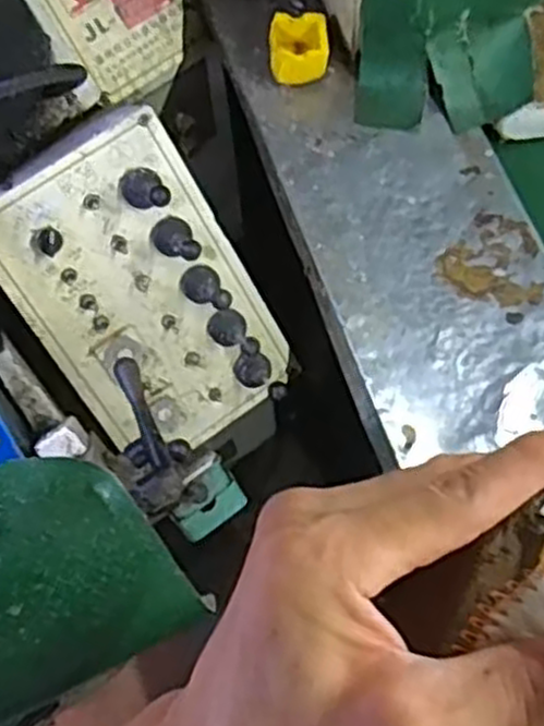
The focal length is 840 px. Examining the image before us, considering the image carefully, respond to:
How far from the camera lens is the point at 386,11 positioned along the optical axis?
2.805ft

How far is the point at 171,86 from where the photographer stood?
106.3 cm

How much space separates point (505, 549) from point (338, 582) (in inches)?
2.08

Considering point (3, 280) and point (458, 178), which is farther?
point (458, 178)

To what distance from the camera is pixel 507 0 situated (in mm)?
873

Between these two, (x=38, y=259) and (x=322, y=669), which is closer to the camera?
(x=322, y=669)

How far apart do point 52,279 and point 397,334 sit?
1.162ft

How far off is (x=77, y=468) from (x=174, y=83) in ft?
2.29

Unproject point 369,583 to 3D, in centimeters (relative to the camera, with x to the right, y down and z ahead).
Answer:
(2.6, 6.0, 23.2)

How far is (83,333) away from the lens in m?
0.86

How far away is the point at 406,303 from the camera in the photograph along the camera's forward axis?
873 millimetres

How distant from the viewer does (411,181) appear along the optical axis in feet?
2.97

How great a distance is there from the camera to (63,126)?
38.92 inches

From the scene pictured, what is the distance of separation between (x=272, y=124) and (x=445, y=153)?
193mm

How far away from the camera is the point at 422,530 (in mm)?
236

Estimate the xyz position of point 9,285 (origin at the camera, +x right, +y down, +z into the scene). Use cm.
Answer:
(-25.9, -7.7, 81.4)

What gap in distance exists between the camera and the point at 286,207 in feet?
3.02

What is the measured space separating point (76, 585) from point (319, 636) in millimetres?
319

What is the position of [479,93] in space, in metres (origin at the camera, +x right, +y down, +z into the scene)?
(0.225, -0.294, 0.910)

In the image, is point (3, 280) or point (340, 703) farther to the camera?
point (3, 280)

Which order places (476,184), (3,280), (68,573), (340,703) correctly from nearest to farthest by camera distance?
(340,703) → (68,573) → (3,280) → (476,184)

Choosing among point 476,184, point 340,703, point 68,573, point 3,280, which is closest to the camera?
point 340,703

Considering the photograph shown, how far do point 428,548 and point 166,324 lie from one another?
67.2 cm
